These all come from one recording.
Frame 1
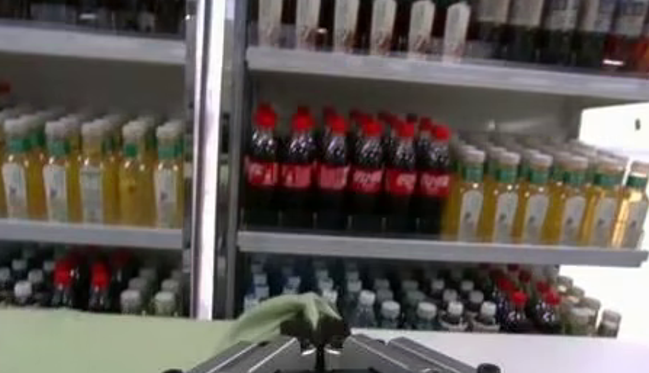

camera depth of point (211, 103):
80.6 centimeters.
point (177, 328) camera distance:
41.7 centimeters.
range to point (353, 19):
96.1 centimeters.
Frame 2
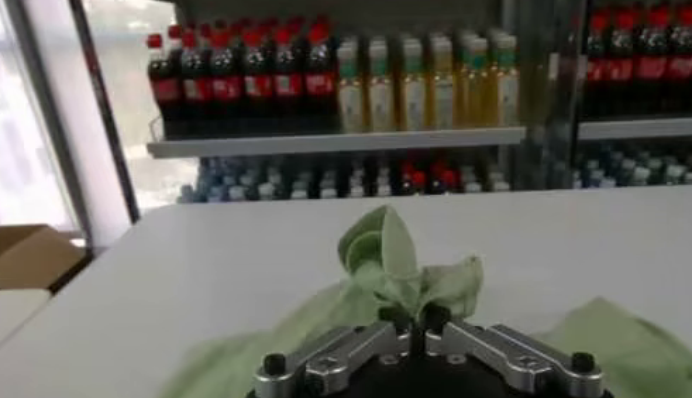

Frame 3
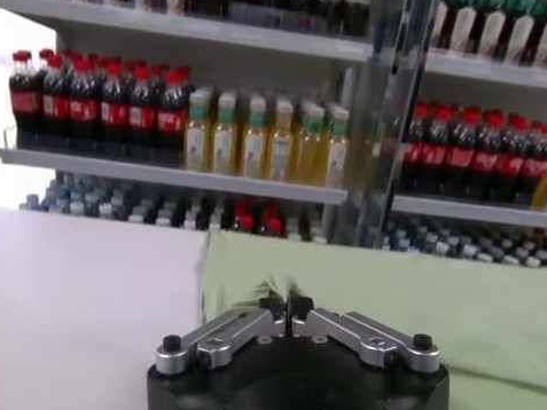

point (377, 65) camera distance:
89.6 centimeters.
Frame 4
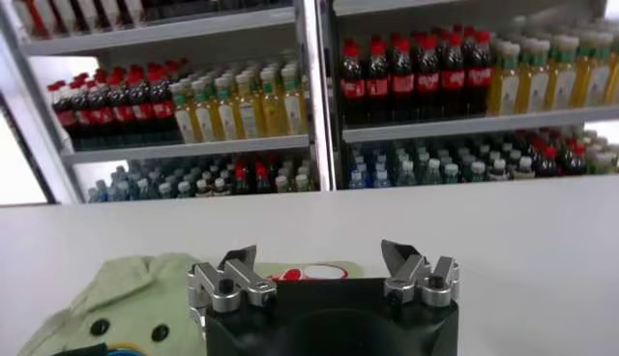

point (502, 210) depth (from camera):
39.1 centimeters.
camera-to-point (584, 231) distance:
34.0 centimeters.
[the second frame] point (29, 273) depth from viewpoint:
177.1 centimeters.
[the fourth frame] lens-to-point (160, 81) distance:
101.1 centimeters.
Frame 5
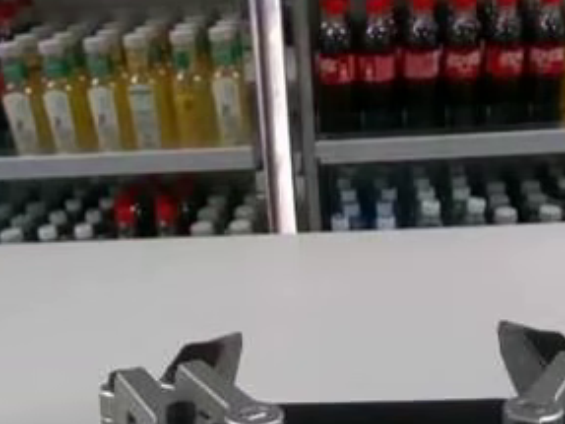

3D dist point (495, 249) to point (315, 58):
63.9 centimeters.
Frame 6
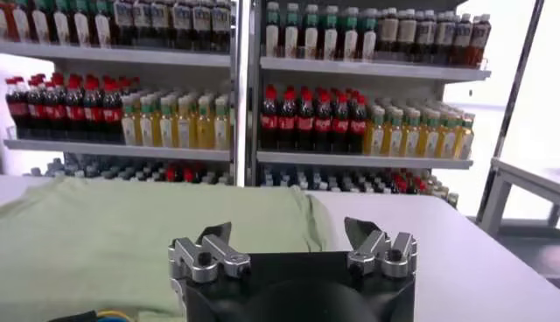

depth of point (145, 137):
113.9 centimeters.
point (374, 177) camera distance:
135.7 centimeters.
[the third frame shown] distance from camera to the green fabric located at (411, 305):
36.8 centimeters.
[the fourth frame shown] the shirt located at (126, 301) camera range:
27.5 centimeters.
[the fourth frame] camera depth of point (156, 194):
116.0 centimeters.
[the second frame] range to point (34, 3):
166.8 centimeters.
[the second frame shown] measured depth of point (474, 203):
55.0 centimeters.
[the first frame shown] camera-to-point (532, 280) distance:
117.5 centimeters.
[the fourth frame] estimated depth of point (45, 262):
40.4 centimeters.
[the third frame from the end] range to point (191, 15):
94.3 centimeters.
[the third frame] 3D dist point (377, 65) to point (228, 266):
70.5 centimeters.
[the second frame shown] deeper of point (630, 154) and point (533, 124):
Point (630, 154).
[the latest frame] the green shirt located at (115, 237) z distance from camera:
42.6 centimeters.
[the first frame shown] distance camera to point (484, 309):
103.7 centimeters.
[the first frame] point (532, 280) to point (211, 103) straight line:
86.7 centimeters.
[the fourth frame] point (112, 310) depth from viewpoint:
26.7 centimeters.
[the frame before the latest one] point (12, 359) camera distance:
47.0 centimeters.
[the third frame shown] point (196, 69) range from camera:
120.9 centimeters.
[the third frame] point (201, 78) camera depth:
122.2 centimeters.
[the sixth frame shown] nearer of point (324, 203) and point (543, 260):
Point (324, 203).
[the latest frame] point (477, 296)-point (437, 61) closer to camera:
Point (477, 296).
